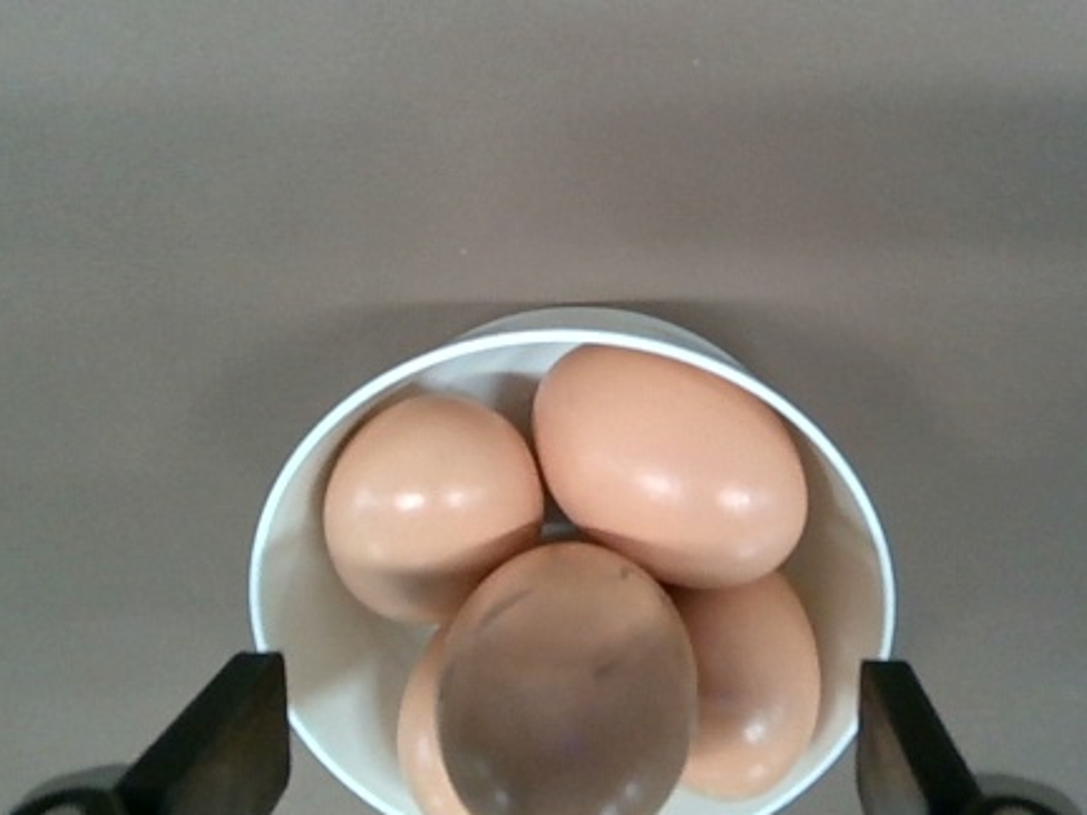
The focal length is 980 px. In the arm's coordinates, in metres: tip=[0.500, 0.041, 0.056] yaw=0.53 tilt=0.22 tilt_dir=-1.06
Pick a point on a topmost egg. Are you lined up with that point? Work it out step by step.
Topmost egg: pixel (562, 695)
Going straight down, the gripper lands at: (581, 680)
Error right in the picture ≈ -0.001 m
Error up in the picture ≈ 0.012 m
Picture right, in the arm's axes = (cos(yaw), sin(yaw)) = (cos(0.53), sin(0.53)) = (0.863, 0.506)
Picture up, in the arm's axes = (-sin(yaw), cos(yaw)) = (-0.506, 0.863)
Move = error right × picture right + error up × picture up = -0.001 × (0.863, 0.506) + 0.012 × (-0.506, 0.863) = (-0.007, 0.010) m
New position = tip + move = (0.500, 0.041) + (-0.007, 0.010) = (0.493, 0.051) m
Distance to move = √((-0.007)² + 0.010²) = 0.012 m
Lined up (within 0.02 m)? 0.012 < 0.02, so yes
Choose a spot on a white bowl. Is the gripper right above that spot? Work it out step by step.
White bowl: pixel (338, 650)
Going straight down, the gripper lands at: (581, 680)
Error right in the picture ≈ -0.051 m
Error up in the picture ≈ -0.016 m (as if seen from straight overhead; perspective puts the point's pixel above the landing spot)
Picture right, in the arm's axes = (cos(yaw), sin(yaw)) = (cos(0.53), sin(0.53)) = (0.863, 0.506)
Picture up, in the arm's axes = (-sin(yaw), cos(yaw)) = (-0.506, 0.863)
Move = error right × picture right + error up × picture up = -0.051 × (0.863, 0.506) + (-0.016) × (-0.506, 0.863) = (-0.036, -0.040) m
New position = tip + move = (0.500, 0.041) + (-0.036, -0.040) = (0.464, 0.001) m
Distance to move = √((-0.036)² + (-0.040)²) = 0.054 m
Lined up (within 0.02 m)? 0.054 ≥ 0.02, so no
